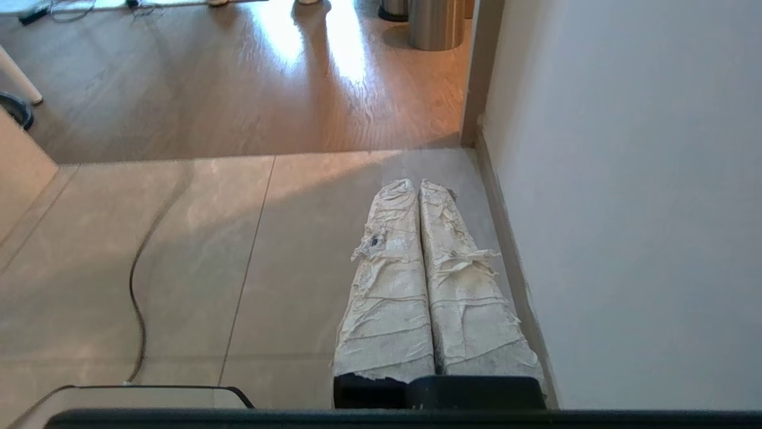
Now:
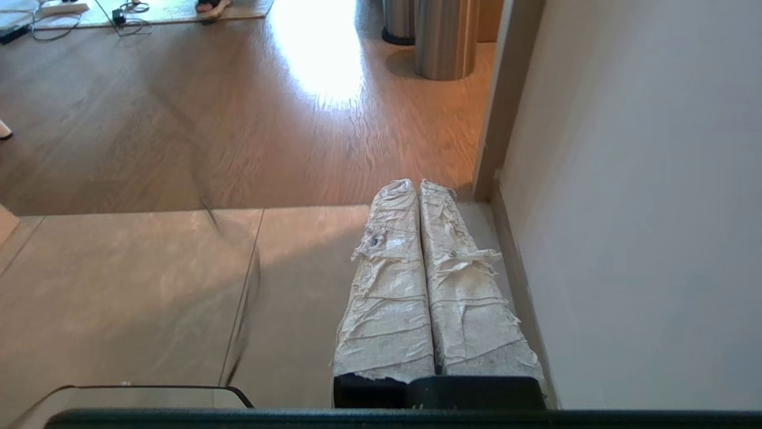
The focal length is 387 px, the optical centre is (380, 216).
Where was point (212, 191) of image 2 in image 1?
[229, 142]
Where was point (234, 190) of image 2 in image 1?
[248, 141]
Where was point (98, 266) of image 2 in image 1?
[131, 202]
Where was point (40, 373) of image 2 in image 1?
[90, 282]
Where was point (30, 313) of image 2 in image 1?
[76, 238]
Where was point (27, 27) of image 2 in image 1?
[46, 10]
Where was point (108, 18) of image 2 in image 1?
[122, 1]
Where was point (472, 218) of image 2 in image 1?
[459, 161]
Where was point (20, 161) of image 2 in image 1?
[53, 121]
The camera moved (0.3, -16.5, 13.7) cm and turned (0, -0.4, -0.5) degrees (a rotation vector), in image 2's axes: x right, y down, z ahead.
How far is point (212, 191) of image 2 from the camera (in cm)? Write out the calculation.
Match in image 1: (229, 142)
Lens distortion: small
Corrected for the turn = (229, 142) rotated by (0, 0.4, 0.5) degrees = (233, 141)
Parallax in y = 141 - 191 = -50 px
Pixels from centre = 141 - 216 = -75 px
Depth = (focal length · move down - pixels from centre · move ahead) / parallax = (387 · (-16.5) - (-75) · 13.7) / (-50) = (-6385.5 - (-1027.5)) / (-50) = -5358 / (-50) = 107.2 cm
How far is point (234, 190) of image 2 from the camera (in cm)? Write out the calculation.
Match in image 1: (248, 141)
Lens distortion: small
Corrected for the turn = (248, 141) rotated by (0, 0.4, 0.5) degrees = (252, 140)
Parallax in y = 140 - 190 = -50 px
Pixels from centre = 140 - 216 = -76 px
Depth = (focal length · move down - pixels from centre · move ahead) / parallax = (387 · (-16.5) - (-76) · 13.7) / (-50) = (-6385.5 - (-1041.2)) / (-50) = -5344.3 / (-50) = 106.9 cm
